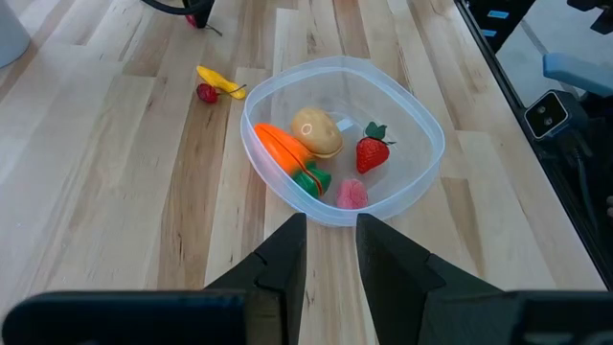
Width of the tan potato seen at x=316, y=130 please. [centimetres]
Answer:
3.6 centimetres
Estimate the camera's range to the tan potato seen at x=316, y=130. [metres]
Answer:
0.284 metres
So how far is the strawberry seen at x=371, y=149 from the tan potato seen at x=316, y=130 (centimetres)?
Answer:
5.5 centimetres
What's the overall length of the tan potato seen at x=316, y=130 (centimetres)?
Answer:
5.6 centimetres
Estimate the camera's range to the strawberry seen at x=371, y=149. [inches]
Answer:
11.5 inches
